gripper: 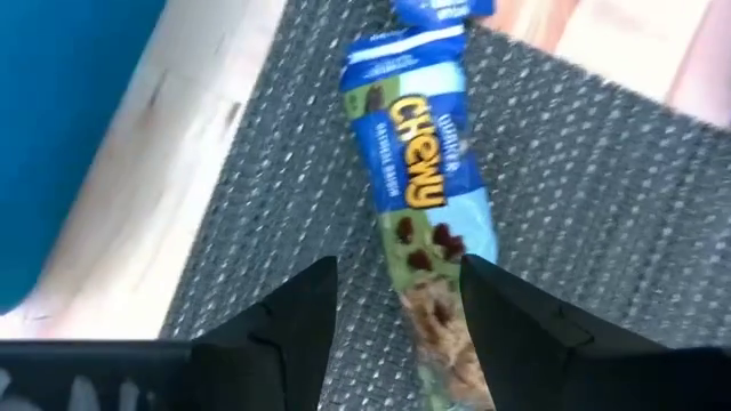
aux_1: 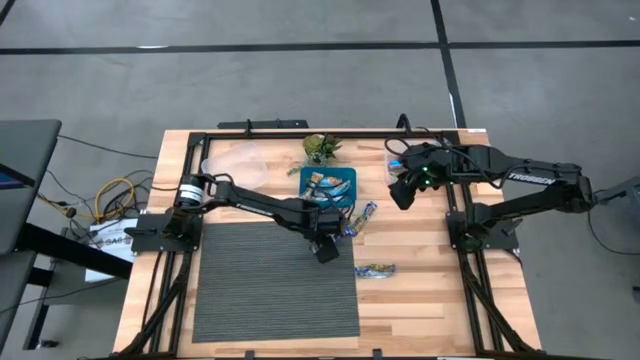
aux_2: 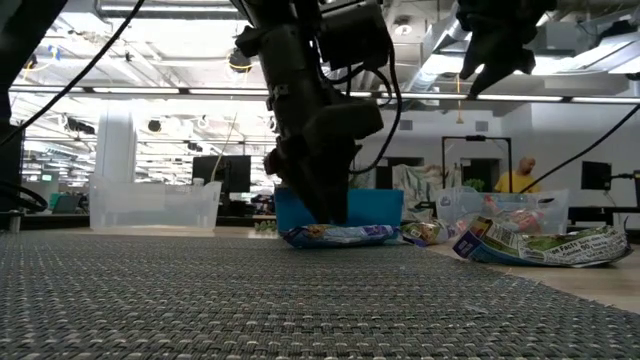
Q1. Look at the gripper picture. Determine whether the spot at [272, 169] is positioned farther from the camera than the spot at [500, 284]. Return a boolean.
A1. true

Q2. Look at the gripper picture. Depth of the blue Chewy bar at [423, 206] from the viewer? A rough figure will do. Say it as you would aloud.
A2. four inches

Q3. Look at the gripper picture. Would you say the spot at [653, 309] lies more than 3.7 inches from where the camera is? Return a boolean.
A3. true

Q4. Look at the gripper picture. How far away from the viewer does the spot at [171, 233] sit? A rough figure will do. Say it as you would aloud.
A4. five inches

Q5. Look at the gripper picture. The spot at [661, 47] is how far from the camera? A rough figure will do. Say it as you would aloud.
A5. five inches

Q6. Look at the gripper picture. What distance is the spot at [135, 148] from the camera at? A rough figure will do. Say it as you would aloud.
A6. five inches

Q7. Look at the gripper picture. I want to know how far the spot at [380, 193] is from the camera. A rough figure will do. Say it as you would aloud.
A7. four inches

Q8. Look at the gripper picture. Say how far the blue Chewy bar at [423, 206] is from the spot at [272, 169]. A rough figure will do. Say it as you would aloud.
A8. two inches

